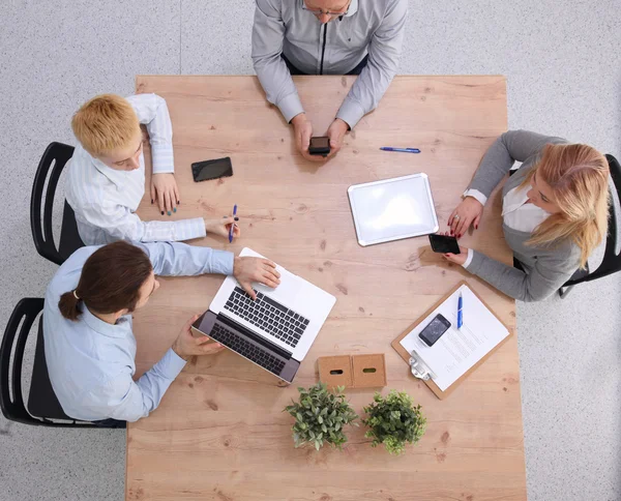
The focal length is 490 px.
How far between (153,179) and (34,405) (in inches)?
32.4

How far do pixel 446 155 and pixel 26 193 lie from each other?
1892 millimetres

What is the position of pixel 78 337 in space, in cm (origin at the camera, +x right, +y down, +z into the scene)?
(-61, 23, 128)

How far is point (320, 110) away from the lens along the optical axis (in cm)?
160

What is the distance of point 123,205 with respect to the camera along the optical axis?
1447 millimetres

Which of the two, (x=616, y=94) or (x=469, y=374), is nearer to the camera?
(x=469, y=374)

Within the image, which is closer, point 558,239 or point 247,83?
point 558,239

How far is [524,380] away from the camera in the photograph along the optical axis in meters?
2.16

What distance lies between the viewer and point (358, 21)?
1571 mm

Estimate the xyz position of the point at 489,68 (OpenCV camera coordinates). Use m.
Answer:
(0.89, -0.91, 2.45)

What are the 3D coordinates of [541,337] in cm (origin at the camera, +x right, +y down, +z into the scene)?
(103, 39, 218)

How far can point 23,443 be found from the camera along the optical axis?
2051 mm

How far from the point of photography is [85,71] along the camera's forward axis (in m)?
2.38

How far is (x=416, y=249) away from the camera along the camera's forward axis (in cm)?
150

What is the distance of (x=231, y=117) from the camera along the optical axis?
158cm

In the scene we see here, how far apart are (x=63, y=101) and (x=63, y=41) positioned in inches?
12.3

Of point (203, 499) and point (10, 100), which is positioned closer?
point (203, 499)

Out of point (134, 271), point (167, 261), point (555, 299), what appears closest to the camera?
point (134, 271)

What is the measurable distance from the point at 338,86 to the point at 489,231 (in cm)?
67

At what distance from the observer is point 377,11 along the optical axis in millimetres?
1529

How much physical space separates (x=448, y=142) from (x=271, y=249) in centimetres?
66

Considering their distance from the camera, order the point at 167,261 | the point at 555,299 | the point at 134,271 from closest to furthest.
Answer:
the point at 134,271
the point at 167,261
the point at 555,299

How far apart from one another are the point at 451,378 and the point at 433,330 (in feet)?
0.47
